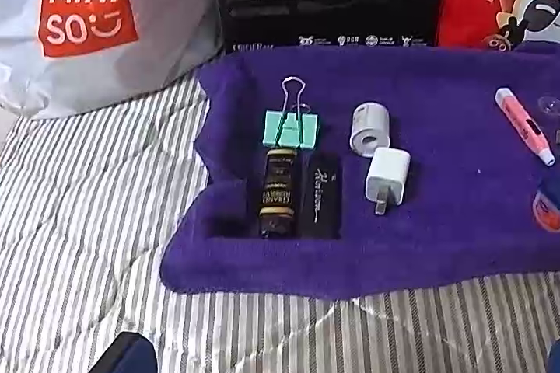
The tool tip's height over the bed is 5.7 inches.
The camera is 10.6 inches above the bed.
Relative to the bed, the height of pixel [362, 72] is 0.9 inches.
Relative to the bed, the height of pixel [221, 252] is 1.4 inches.
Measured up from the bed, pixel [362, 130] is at 1.2 inches.
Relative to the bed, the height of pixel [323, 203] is 0.7 inches.
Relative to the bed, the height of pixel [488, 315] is 0.0 inches.
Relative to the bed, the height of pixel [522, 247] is 1.4 inches.
